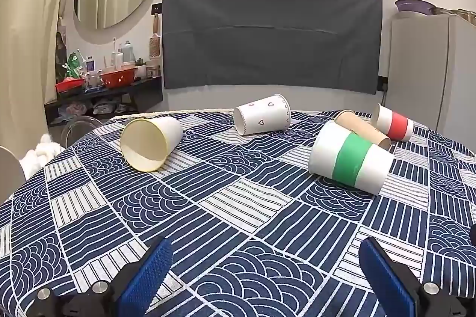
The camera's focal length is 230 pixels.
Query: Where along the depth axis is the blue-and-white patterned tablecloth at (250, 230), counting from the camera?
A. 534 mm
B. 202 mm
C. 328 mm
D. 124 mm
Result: B
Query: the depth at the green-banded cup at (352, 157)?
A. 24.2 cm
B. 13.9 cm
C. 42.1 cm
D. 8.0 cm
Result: A
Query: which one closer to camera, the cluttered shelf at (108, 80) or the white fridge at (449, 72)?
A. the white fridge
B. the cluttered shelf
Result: A
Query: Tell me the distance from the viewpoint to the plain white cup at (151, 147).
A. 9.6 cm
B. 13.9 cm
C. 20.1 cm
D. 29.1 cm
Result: D
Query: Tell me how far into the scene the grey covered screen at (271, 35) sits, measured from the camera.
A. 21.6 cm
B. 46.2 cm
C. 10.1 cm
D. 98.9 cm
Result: D
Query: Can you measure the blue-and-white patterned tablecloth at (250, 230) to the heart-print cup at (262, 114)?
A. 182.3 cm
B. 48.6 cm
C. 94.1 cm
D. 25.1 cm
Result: D
